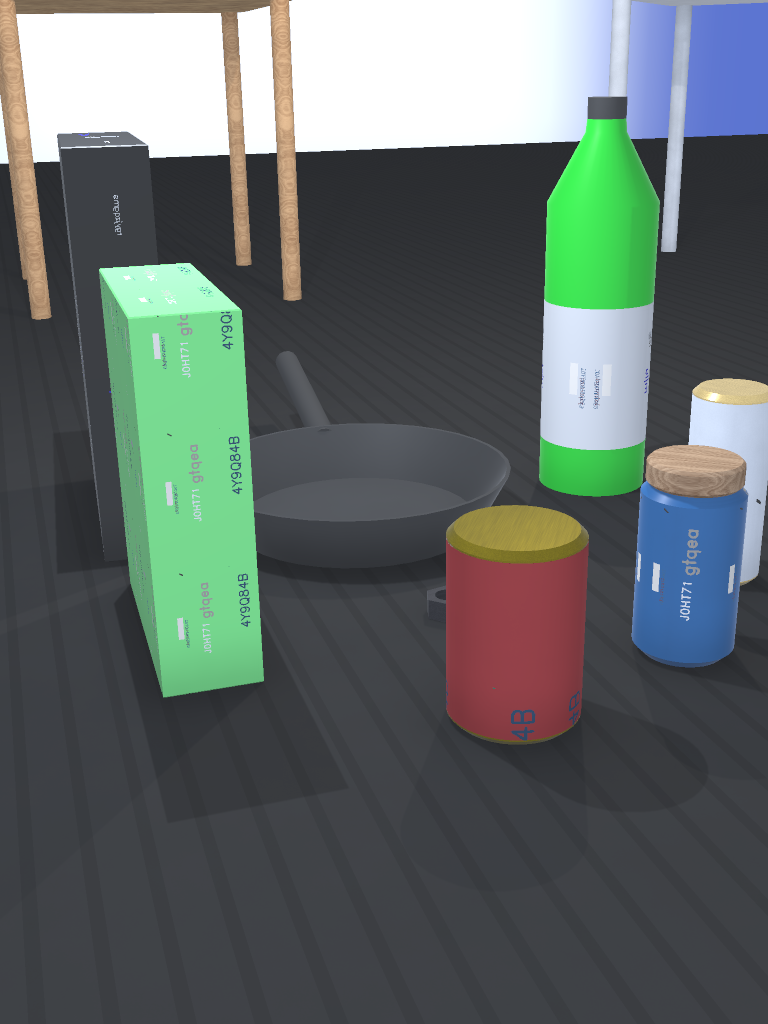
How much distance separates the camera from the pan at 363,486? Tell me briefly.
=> About 1.005 metres from the camera.
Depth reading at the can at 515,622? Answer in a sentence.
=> The camera is 0.596 metres from the can at 515,622.
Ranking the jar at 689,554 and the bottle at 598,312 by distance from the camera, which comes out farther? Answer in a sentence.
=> The bottle is farther.
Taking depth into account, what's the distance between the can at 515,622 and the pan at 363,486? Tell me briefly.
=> Straight line: 0.424 metres.
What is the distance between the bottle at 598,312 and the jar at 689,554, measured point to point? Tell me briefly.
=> Close to 0.315 metres.
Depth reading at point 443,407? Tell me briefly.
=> About 1.249 metres.
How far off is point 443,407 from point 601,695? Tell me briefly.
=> Roughly 0.617 metres in a straight line.
